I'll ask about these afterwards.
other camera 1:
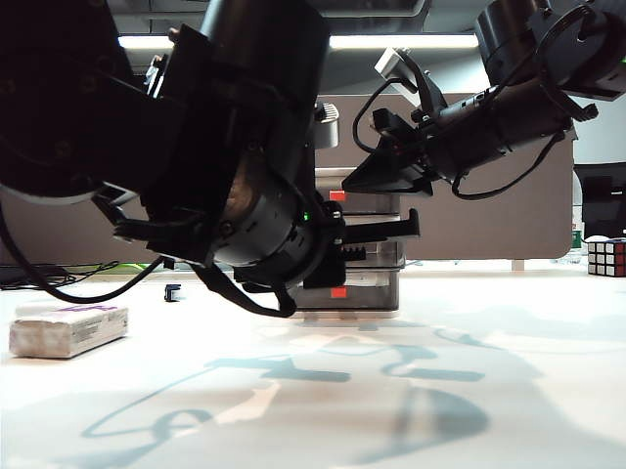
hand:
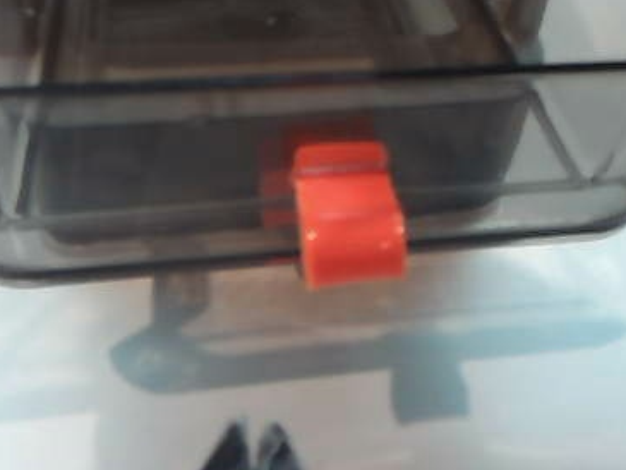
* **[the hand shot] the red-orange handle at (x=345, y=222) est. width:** 1.7 cm.
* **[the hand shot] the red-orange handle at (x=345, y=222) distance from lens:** 11.8 cm.
